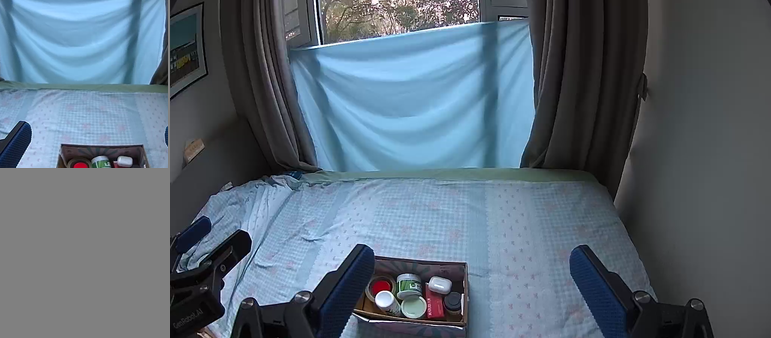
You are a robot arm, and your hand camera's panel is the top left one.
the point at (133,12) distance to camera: 965 mm
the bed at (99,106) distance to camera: 871 mm
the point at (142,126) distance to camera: 732 mm
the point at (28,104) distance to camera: 889 mm
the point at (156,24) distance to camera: 994 mm
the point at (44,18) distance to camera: 1036 mm
